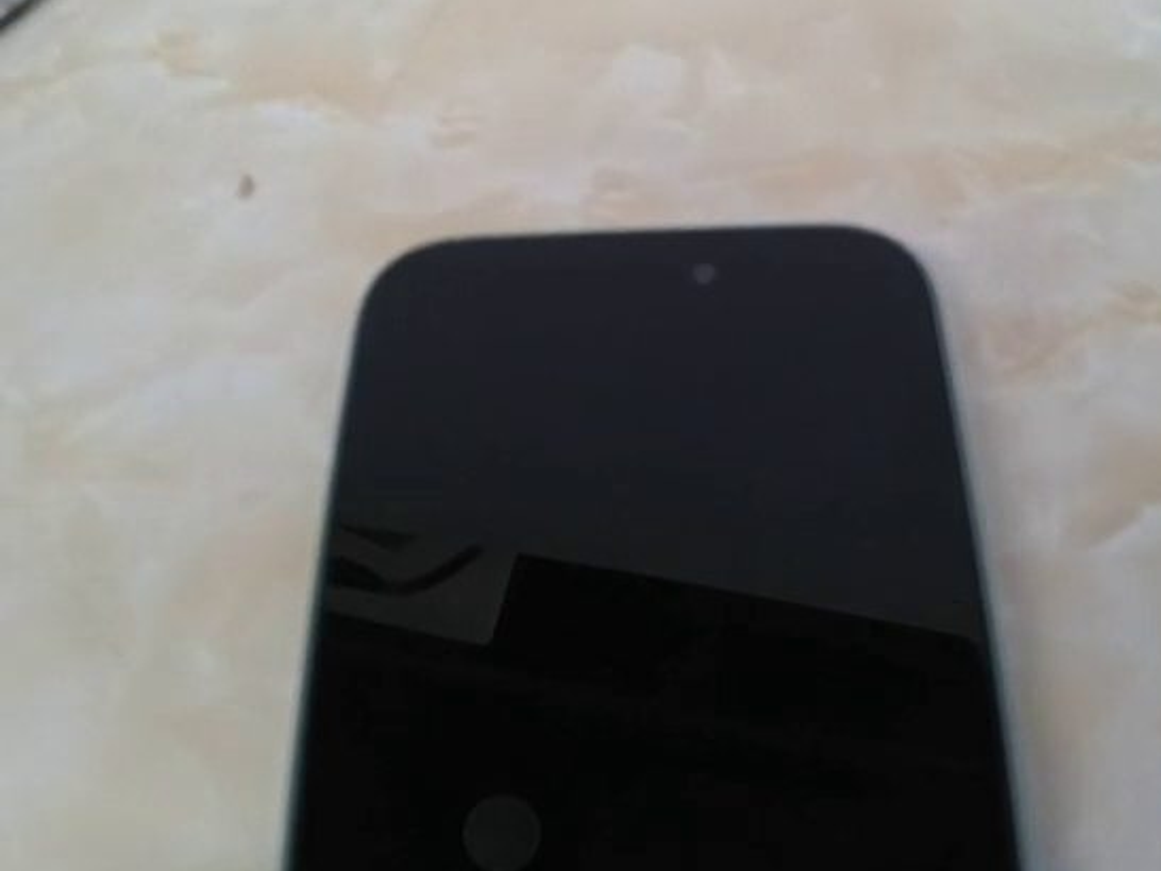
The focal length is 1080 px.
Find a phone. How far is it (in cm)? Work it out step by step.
Location: (653, 682)
Opposite edges: (320, 585), (981, 585)
Size in pixels = 981 - 320 = 661 px
Actual size ≈ 7.2 cm
Depth = focal length · actual size / size in pixels = 1080 · 7.2 / 661 = 11.8 cm
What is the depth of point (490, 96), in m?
0.166
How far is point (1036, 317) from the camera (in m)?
0.140
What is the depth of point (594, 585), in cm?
11.6
